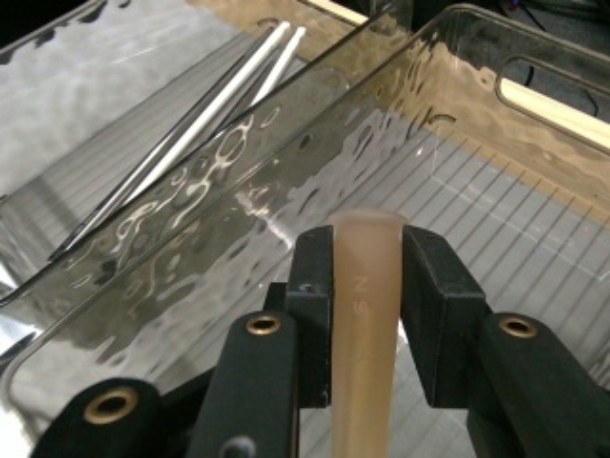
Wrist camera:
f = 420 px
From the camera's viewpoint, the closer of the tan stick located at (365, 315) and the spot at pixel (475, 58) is the tan stick located at (365, 315).
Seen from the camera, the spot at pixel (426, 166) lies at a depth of 25.0 centimeters.
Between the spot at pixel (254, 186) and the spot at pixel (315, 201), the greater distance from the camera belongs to the spot at pixel (315, 201).
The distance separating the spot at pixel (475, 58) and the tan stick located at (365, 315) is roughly 19.7 centimeters.
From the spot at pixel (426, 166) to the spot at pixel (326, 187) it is 6.9 centimeters.
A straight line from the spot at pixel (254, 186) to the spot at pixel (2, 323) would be 17.4 centimeters long.
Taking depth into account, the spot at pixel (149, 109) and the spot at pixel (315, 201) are 16.5 centimeters apart.
